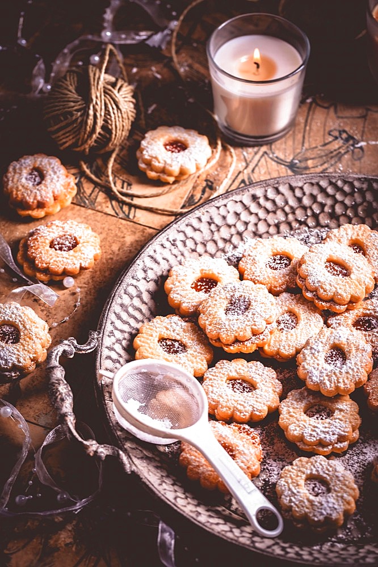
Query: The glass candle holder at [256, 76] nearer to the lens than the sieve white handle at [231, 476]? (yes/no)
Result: No
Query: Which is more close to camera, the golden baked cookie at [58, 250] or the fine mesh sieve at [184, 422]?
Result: The fine mesh sieve, by the look of it.
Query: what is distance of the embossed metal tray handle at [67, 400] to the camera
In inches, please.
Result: Looks like 21.2 inches.
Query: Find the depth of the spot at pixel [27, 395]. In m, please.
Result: Approximately 0.606 metres.
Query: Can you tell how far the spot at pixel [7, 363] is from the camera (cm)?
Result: It's 60.0 centimetres away.
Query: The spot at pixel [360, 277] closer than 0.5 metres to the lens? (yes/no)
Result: No
